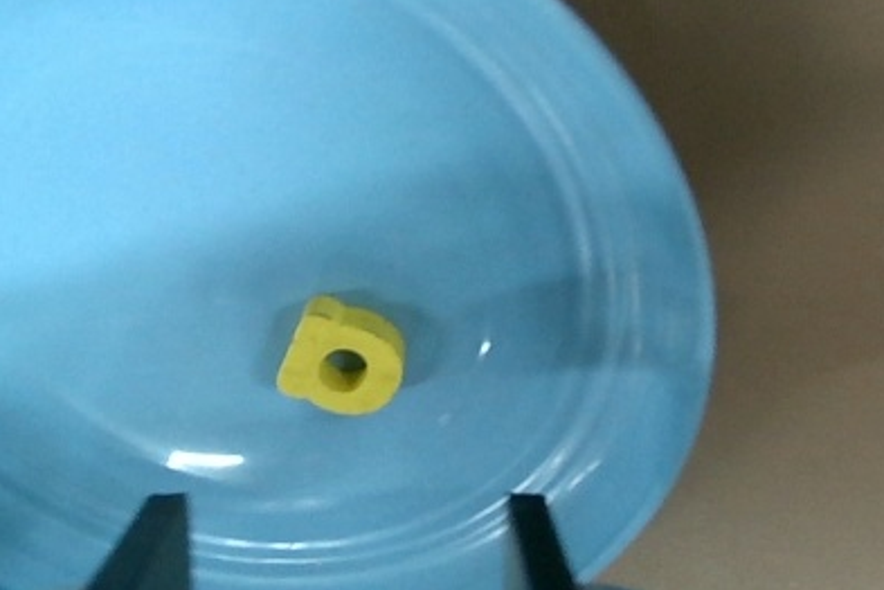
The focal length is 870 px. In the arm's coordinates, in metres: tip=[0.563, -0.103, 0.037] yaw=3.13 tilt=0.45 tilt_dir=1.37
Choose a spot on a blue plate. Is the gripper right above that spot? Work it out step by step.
Blue plate: at (66, 95)
Going straight down, the gripper lands at: (366, 412)
Offset right in the picture ≈ -0.054 m
Offset up in the picture ≈ 0.073 m
Picture right, in the arm's axes = (cos(yaw), sin(yaw)) = (cos(3.13), sin(3.13)) = (-1.000, 0.012)
Picture up, in the arm's axes = (-sin(yaw), cos(yaw)) = (-0.012, -1.000)
Move = offset right × picture right + offset up × picture up = -0.054 × (-1.000, 0.012) + 0.073 × (-0.012, -1.000) = (0.053, -0.074) m
Goal = tip + move = (0.563, -0.103) + (0.053, -0.074) = (0.616, -0.177) m
Length of the move = √(0.053² + (-0.074)²) = 0.091 m
Lined up (within 0.02 m)? 0.091 ≥ 0.02, so no
